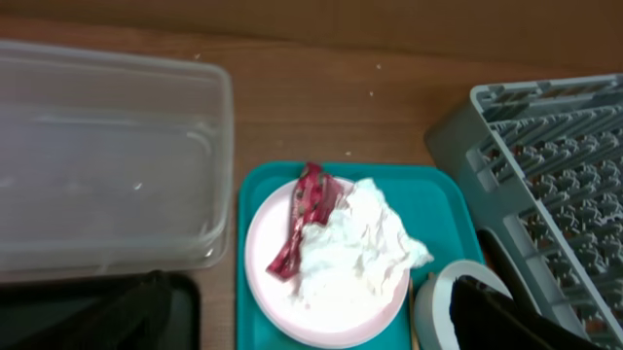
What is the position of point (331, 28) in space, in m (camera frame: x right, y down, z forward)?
(0.030, -0.235, 0.503)

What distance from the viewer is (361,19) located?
1.634 feet

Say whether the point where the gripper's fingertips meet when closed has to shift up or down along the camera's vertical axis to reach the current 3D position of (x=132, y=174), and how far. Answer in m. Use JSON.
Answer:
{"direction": "up", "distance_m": 0.035}

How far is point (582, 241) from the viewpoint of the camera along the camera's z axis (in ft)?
1.46

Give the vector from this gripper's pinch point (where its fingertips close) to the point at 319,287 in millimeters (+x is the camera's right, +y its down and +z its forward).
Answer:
(9, 84, 239)

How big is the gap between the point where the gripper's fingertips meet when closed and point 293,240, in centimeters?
25.4

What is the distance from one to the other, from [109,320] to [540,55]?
2.668ft

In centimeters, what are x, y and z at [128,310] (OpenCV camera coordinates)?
(-4.3, 3.2, 7.4)

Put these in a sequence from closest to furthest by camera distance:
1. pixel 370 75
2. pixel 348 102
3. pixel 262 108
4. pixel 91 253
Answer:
pixel 91 253
pixel 262 108
pixel 348 102
pixel 370 75

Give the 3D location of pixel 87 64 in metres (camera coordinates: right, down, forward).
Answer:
(-0.217, -0.107, 0.301)

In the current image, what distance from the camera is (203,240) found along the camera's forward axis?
0.805 ft

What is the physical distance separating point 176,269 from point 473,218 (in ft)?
1.23

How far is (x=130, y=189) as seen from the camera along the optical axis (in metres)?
0.34

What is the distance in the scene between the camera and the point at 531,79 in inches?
24.96

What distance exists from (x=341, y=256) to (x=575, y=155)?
442 mm

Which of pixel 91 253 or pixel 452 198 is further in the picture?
pixel 452 198

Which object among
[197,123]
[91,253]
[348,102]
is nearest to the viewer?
[91,253]

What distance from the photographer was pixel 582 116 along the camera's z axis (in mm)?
495

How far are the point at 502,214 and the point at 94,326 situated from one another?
16.88 inches

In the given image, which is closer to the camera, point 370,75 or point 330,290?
point 330,290

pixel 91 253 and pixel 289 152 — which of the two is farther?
pixel 289 152

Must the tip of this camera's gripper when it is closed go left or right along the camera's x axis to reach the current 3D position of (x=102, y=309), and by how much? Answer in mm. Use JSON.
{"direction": "left", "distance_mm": 44}

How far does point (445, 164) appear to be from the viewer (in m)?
0.46

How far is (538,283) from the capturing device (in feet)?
1.18

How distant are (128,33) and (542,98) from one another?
0.63 m

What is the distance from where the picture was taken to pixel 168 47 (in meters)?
0.45

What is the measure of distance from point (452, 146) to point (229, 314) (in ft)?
1.16
